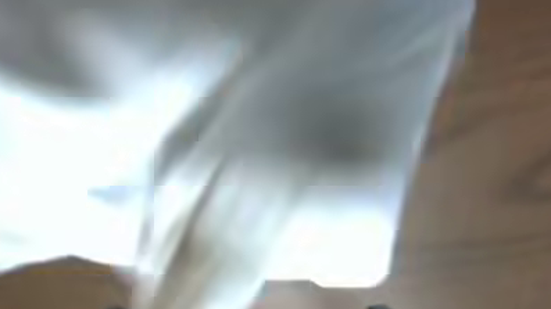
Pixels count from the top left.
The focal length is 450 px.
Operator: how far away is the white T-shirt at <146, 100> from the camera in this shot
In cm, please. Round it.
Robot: About 18 cm.
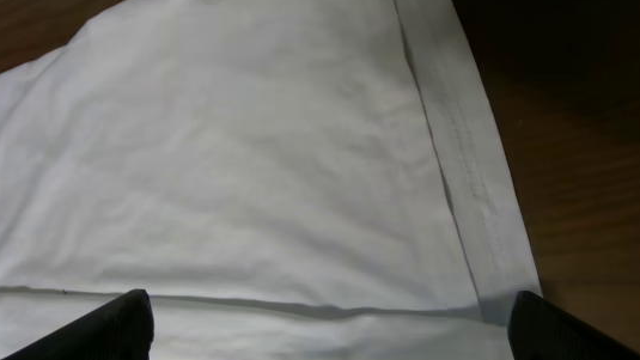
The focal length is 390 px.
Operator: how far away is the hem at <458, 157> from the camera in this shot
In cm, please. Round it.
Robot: About 18 cm.
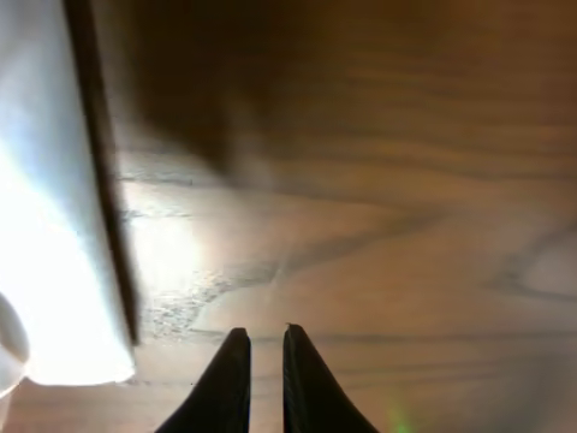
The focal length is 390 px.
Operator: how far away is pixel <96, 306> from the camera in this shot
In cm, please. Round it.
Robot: About 13 cm.
